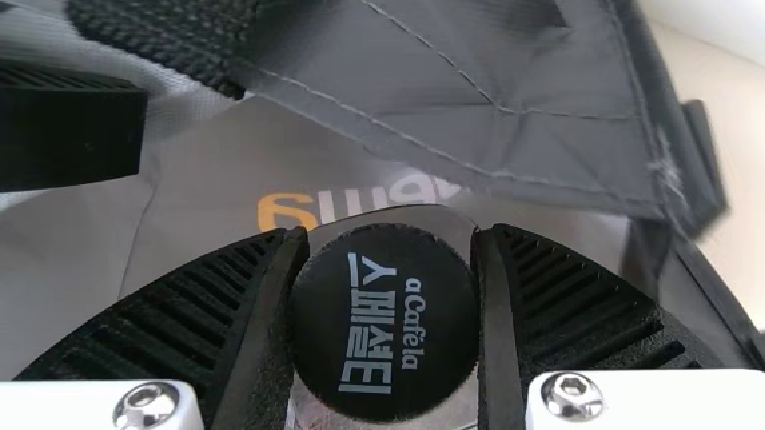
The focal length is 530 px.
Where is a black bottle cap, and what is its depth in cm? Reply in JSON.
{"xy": [383, 306], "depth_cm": 9.8}
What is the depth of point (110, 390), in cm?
6.4
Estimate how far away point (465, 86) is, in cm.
10.1
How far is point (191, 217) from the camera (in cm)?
38.3
